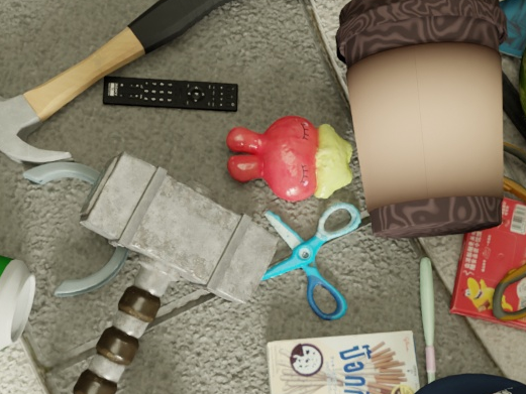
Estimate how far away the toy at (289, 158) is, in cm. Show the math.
Edges: (228, 158), (352, 158)
Actual span ≈ 12.7 cm
Span in pixels = 352 - 228 = 124 px
Focal length ≈ 930 px
Distance from the camera = focal length × actual span / span in pixels = 930 × 12.7 / 124 = 95.2 cm
